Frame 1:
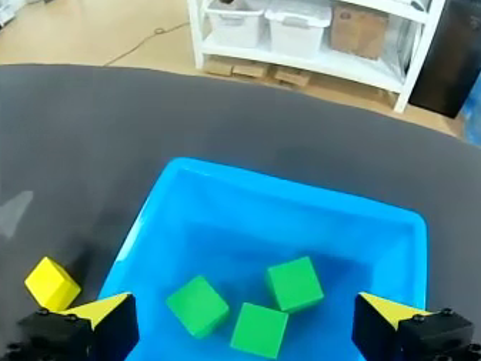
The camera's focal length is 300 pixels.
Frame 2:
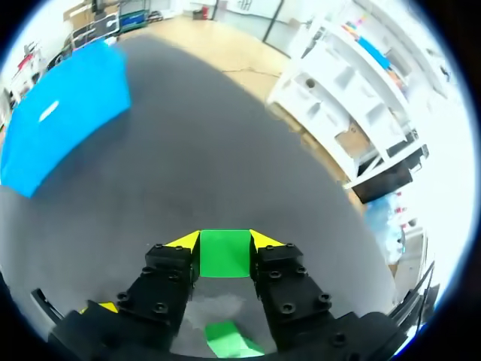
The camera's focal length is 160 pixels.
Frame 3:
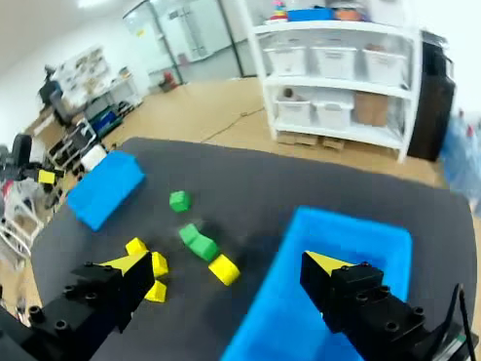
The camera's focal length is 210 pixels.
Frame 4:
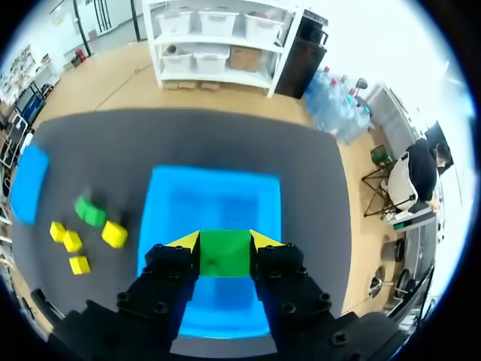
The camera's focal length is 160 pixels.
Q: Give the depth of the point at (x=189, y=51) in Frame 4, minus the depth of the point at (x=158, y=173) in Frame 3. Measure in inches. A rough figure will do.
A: 18in
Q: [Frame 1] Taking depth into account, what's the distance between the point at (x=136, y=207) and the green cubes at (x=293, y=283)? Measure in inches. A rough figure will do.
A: 6in
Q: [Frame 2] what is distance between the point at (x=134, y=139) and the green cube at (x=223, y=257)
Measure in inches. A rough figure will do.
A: 6in
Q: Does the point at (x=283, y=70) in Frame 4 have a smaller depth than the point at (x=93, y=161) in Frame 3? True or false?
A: True
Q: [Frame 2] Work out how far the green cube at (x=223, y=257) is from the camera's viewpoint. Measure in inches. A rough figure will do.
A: 4in
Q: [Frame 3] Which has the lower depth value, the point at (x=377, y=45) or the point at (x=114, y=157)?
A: The point at (x=114, y=157)
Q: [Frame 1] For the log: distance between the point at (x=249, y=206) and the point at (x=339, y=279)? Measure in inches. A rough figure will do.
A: 3in
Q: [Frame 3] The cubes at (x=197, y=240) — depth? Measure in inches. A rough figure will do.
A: 13in
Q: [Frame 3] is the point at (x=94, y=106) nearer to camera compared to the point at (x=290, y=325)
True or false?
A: False
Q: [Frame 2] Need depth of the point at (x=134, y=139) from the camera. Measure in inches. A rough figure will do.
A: 6in
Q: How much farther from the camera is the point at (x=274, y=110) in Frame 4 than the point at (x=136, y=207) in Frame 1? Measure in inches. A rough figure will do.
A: 42in
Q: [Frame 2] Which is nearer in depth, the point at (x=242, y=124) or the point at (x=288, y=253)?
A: The point at (x=288, y=253)
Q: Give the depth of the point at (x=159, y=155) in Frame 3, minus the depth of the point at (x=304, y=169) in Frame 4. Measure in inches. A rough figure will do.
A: 12in
